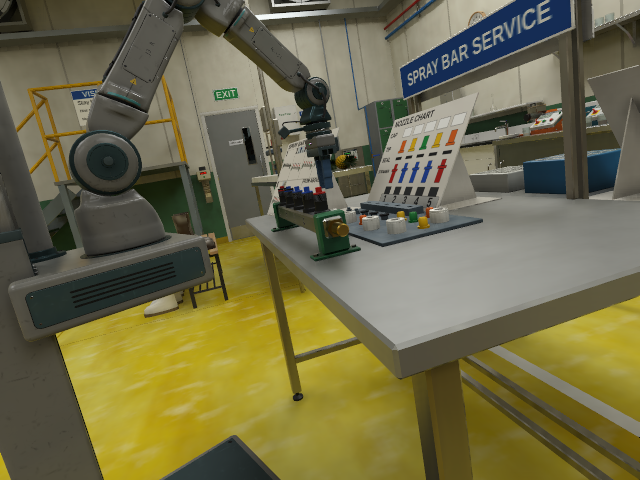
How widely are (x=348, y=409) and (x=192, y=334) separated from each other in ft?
4.83

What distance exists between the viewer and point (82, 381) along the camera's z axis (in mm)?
2242

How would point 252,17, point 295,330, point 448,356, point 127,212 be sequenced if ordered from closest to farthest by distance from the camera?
point 448,356 < point 127,212 < point 252,17 < point 295,330

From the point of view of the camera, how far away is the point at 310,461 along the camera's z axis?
52.29 inches

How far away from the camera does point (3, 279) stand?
582 millimetres

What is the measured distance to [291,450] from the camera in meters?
1.40

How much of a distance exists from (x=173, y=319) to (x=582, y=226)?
2957 mm

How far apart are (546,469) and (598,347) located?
0.80 meters

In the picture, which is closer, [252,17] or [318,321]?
[252,17]

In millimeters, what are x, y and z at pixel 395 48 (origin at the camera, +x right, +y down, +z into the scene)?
(1267, -3214, 6466)

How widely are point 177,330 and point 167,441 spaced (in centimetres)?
128.7

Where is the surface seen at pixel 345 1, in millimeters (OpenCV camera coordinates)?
(417, -3900, 6299)

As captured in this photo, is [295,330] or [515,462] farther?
[295,330]

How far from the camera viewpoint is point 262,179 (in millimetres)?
3676

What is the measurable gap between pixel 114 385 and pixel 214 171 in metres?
4.41

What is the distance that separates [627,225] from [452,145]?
17.72 inches

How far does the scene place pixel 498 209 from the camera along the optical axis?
85.4 cm

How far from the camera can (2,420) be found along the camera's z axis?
589 millimetres

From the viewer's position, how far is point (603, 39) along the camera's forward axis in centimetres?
332.9

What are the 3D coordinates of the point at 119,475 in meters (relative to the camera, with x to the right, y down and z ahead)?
(-0.742, 0.872, 1.426)

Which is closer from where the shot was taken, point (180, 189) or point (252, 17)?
point (252, 17)

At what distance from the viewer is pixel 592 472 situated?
0.89m

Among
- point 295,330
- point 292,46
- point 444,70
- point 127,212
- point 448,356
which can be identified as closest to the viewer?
point 448,356
